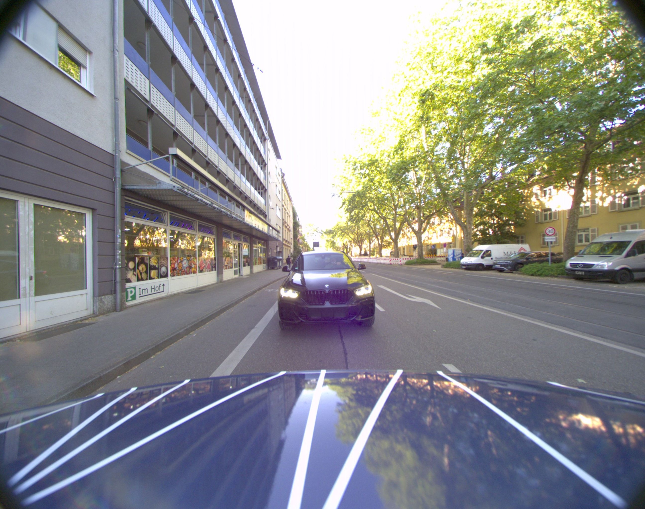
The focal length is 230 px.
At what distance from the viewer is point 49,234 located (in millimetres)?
4409

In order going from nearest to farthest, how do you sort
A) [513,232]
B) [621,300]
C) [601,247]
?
[621,300] < [601,247] < [513,232]

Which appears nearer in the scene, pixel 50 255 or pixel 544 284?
pixel 50 255

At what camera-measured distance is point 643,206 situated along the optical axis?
62.9 feet

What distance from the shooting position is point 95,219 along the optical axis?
5149 millimetres

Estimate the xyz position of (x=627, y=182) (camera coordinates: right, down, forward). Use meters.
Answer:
(27.04, -6.65, 20.17)

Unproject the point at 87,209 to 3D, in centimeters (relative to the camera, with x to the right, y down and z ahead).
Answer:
(-521, -105, 500)

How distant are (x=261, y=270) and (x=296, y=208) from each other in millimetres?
42547

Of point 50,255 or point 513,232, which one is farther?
point 513,232

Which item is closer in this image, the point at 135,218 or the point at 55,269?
the point at 55,269

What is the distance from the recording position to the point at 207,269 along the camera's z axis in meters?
10.9

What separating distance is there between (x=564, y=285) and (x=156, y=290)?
1769 centimetres

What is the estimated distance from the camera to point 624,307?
6.38 m

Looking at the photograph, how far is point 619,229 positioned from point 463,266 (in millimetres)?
14371

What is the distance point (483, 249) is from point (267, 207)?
848 inches

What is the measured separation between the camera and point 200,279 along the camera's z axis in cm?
1014

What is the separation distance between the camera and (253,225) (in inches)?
555

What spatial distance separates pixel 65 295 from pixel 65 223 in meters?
1.49

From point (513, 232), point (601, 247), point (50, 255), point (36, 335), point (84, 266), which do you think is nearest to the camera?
point (36, 335)

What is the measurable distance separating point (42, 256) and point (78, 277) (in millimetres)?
784

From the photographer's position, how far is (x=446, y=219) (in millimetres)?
47012

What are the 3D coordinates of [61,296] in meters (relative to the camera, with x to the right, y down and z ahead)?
(-5.35, 0.80, 4.61)

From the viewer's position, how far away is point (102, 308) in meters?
5.33
